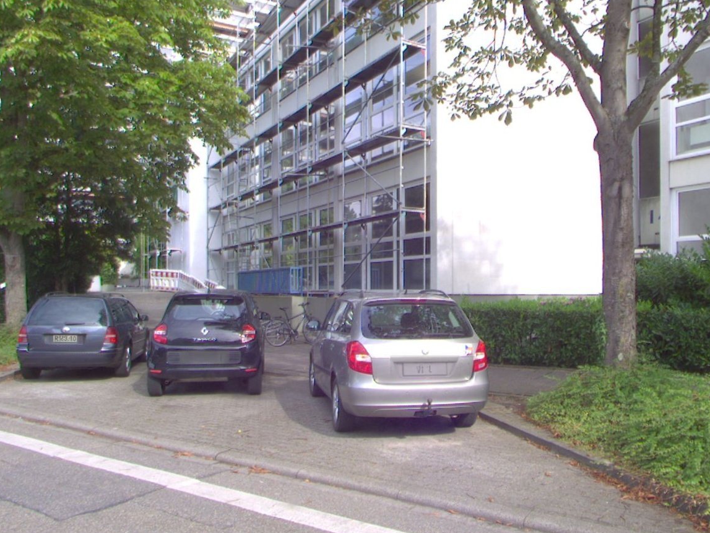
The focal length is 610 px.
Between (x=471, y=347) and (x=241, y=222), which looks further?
(x=241, y=222)

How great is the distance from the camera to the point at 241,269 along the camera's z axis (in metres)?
26.2

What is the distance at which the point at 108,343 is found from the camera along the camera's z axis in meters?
10.3

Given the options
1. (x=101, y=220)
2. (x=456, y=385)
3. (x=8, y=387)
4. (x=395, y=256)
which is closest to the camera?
(x=456, y=385)

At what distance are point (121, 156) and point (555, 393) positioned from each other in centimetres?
1469

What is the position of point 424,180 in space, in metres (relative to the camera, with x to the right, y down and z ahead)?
(1.84, -2.16, 15.97)

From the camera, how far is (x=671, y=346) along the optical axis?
32.9 ft

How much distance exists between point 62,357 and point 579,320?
29.0ft

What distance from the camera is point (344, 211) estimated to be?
20.0 metres

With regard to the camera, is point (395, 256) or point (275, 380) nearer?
point (275, 380)

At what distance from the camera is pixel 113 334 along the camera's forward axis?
10.4 metres

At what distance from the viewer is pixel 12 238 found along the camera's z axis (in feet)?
47.7

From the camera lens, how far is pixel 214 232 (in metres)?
31.2

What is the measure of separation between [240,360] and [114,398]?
1.84 m

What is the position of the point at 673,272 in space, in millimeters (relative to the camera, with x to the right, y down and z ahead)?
(6087, 107, 11328)

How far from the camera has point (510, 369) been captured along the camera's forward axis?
11402 millimetres

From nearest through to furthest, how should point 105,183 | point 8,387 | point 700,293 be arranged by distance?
point 8,387 < point 700,293 < point 105,183

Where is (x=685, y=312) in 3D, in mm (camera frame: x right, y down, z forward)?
(5761, 769, 10298)

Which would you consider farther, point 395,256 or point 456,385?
point 395,256

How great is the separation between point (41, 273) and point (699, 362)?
65.7 feet

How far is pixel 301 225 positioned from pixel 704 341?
15799 millimetres

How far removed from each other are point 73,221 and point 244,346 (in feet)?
44.1

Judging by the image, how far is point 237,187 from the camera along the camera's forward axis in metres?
30.1
